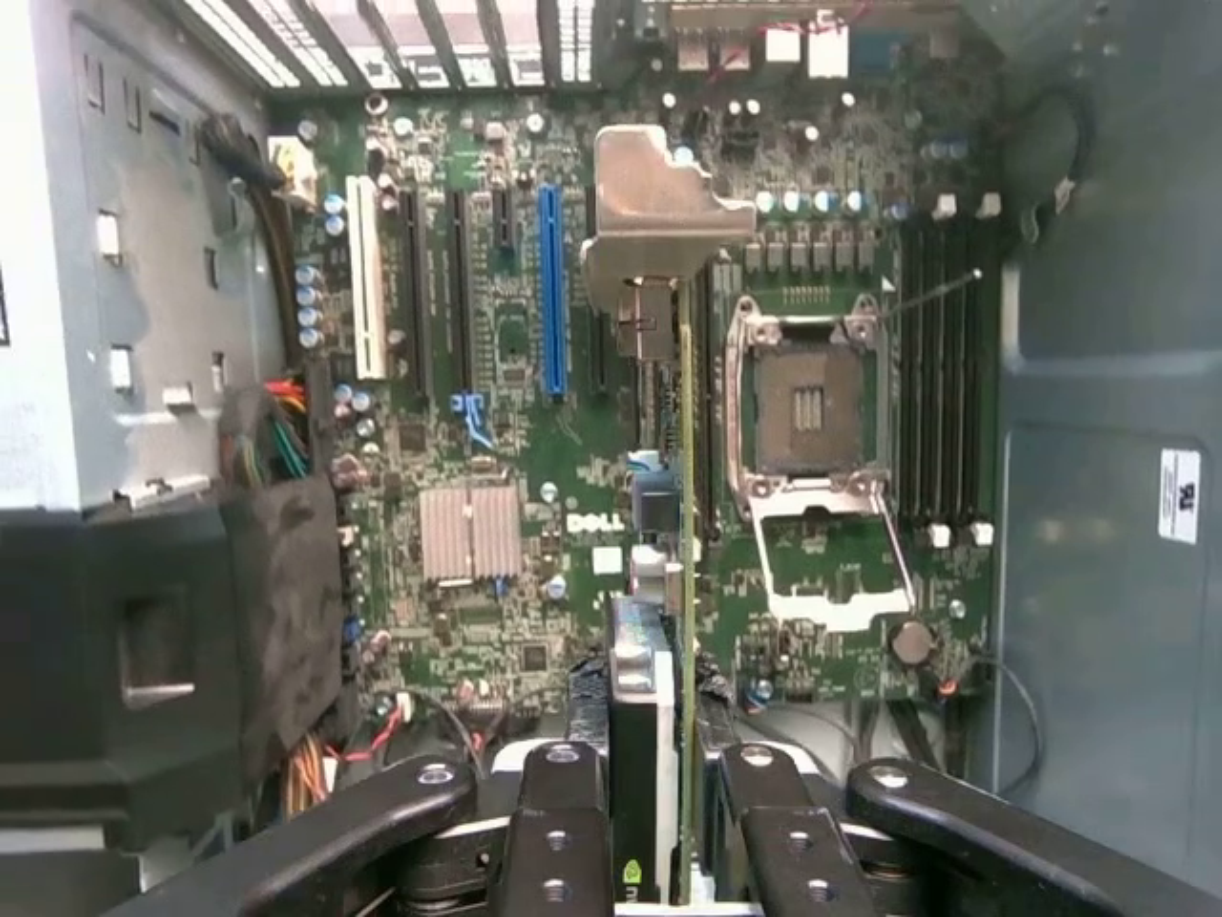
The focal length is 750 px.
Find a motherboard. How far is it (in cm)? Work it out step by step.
Position in the image: (506, 478)
Edge pixels: (332, 405), (997, 358)
Apparent size = sqrt((997 - 332)^2 + (405 - 358)^2) = 667 px
Physical size: about 30.5 cm
Depth = focal length * physical size / apparent size = 750 * 30.5 / 667 = 34.3 cm
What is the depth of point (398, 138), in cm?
32.9
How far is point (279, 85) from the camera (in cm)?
31.1
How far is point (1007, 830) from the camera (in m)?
0.09
